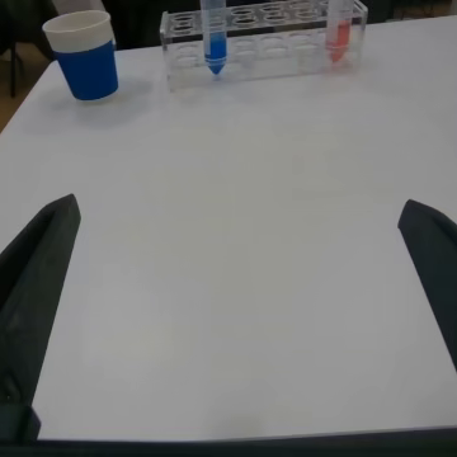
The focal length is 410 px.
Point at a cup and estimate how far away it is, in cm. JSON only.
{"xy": [88, 55], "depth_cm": 45.8}
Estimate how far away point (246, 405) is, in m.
0.22
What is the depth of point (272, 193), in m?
0.35
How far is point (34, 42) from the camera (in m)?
2.33
